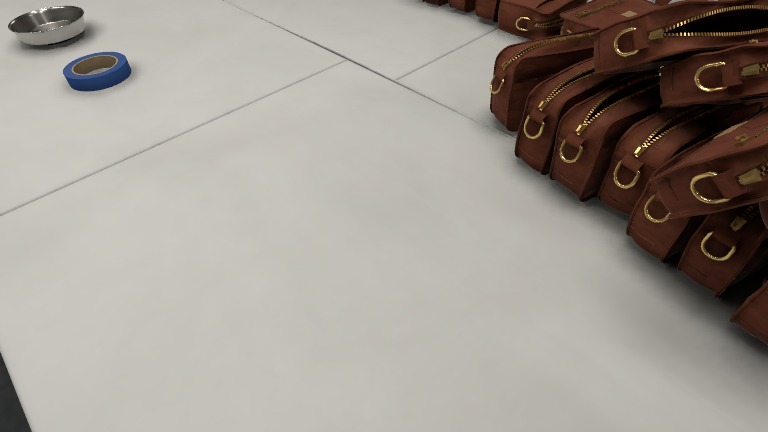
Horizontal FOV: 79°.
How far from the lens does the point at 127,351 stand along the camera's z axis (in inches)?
18.67

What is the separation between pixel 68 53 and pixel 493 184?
0.940m

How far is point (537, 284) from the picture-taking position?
0.519 meters

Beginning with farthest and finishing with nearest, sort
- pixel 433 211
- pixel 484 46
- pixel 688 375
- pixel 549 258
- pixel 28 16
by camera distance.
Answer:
pixel 28 16 → pixel 484 46 → pixel 433 211 → pixel 549 258 → pixel 688 375

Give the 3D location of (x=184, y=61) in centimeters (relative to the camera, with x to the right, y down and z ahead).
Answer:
(-40.5, -31.4, 94.1)

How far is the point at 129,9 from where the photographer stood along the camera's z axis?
1.157 metres

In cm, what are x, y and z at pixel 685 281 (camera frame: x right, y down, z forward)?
(33.5, 7.3, 51.5)

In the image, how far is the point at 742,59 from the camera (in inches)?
16.77

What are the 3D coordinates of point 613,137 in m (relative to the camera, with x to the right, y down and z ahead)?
(0.274, -0.094, 0.554)

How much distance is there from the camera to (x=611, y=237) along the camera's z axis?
0.565 meters

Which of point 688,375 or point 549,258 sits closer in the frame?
point 688,375

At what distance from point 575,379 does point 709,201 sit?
196mm

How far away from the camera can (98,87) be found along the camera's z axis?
86.3 centimetres

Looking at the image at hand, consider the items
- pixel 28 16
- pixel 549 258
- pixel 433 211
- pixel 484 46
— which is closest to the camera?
pixel 549 258

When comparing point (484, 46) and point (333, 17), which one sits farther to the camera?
point (333, 17)

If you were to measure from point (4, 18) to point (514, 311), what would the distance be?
138.1 centimetres

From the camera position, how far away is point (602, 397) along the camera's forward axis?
16.76 inches

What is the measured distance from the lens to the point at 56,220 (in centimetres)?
61.7

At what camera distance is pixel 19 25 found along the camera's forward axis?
102.8 centimetres

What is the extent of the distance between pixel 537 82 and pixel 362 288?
402 millimetres

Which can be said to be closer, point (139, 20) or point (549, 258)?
point (549, 258)

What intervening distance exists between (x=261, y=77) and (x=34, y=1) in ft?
2.689

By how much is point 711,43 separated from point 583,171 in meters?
0.180
